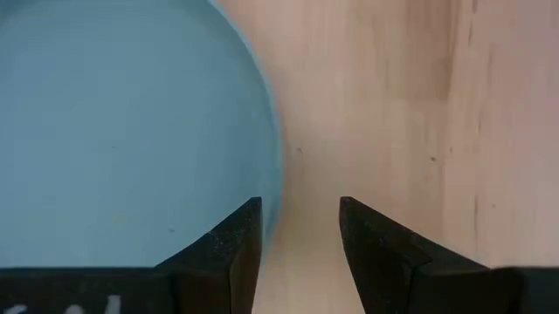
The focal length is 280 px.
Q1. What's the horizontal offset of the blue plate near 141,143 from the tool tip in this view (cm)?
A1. Left: 7.8 cm

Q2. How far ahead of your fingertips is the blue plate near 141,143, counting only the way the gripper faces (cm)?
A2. 3.6 cm

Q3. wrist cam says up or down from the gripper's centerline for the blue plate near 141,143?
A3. Up

